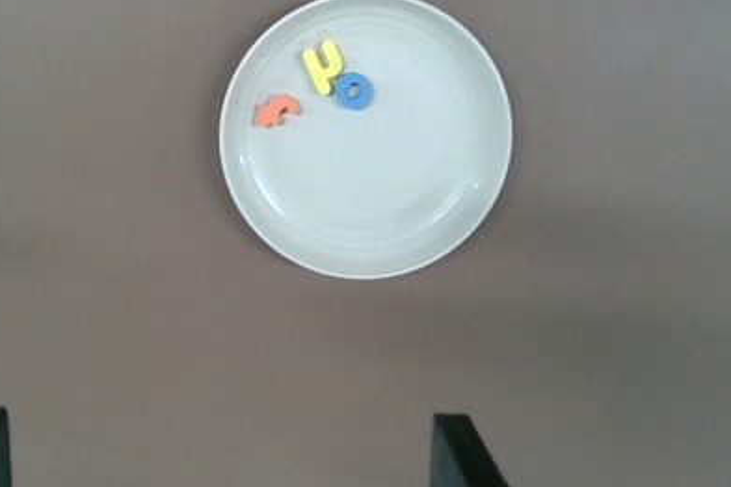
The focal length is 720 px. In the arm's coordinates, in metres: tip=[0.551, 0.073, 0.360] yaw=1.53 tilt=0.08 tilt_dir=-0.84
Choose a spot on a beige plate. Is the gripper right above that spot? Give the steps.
Beige plate: pixel (419, 220)
Where the gripper would land: (283, 164)
Gap right in the image ~ 0.097 m
Gap up in the image ~ -0.040 m
Image right, in the arm's axes = (cos(yaw), sin(yaw)) = (cos(1.53), sin(1.53)) = (0.041, 0.999)
Image up, in the arm's axes = (-sin(yaw), cos(yaw)) = (-0.999, 0.041)
Move = gap right * image right + gap up * image up = 0.097 * (0.041, 0.999) + (-0.040) * (-0.999, 0.041) = (0.044, 0.095) m
Target = tip + move = (0.551, 0.073) + (0.044, 0.095) = (0.595, 0.168) m
Distance to move = sqrt(0.044**2 + 0.095**2) = 0.105 m
Lined up (within 0.02 m)? 0.105 >= 0.02, so no
